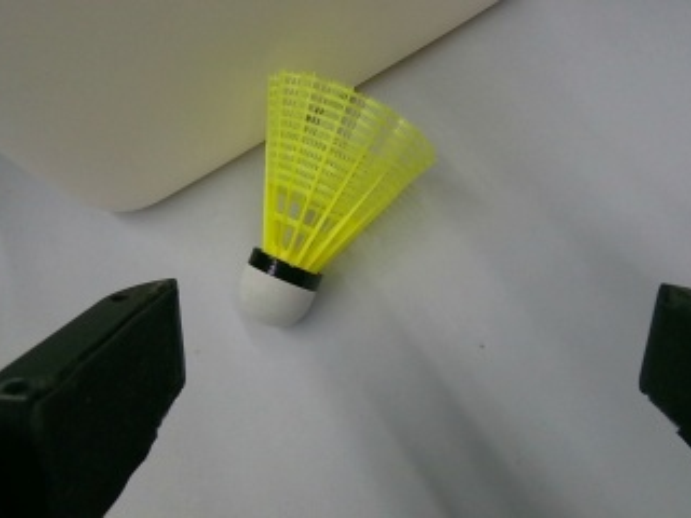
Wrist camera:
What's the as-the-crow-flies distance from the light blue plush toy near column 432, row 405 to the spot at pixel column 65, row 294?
can't see any light blue plush toy
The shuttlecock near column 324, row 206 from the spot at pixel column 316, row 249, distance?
roughly 1.6 cm
